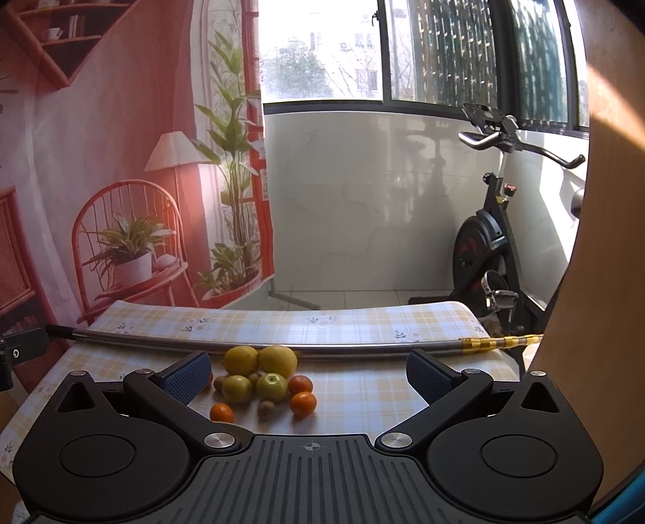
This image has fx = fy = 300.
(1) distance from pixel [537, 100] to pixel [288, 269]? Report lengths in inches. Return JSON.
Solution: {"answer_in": 66.6}
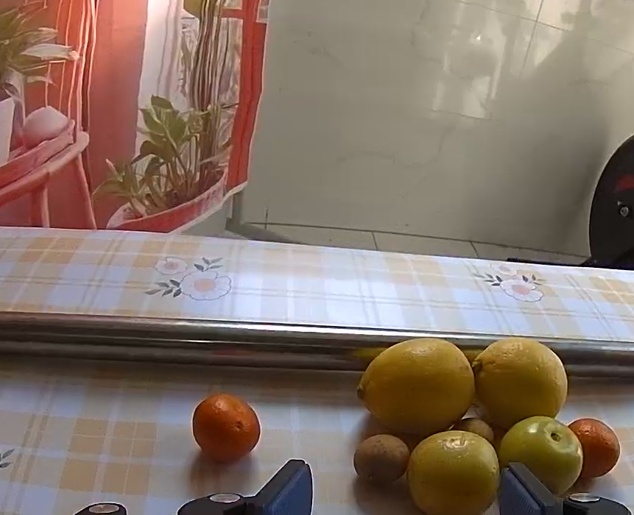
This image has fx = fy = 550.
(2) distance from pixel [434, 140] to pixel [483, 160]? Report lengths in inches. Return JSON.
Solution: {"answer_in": 6.2}
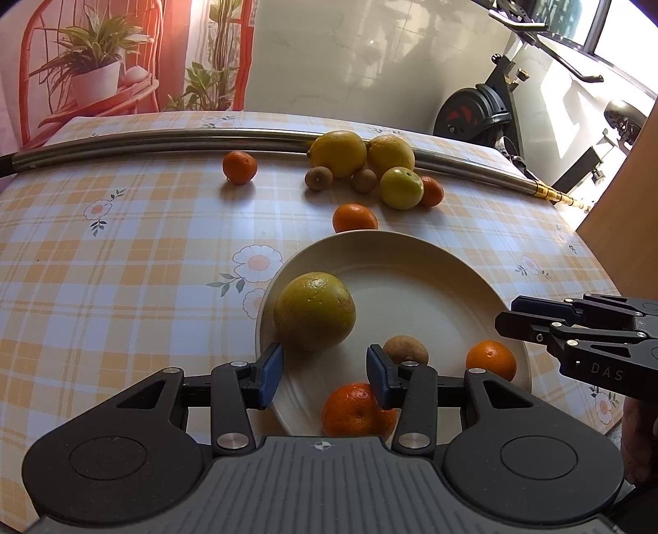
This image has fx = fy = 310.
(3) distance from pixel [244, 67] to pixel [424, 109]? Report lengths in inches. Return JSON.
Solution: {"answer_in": 37.7}
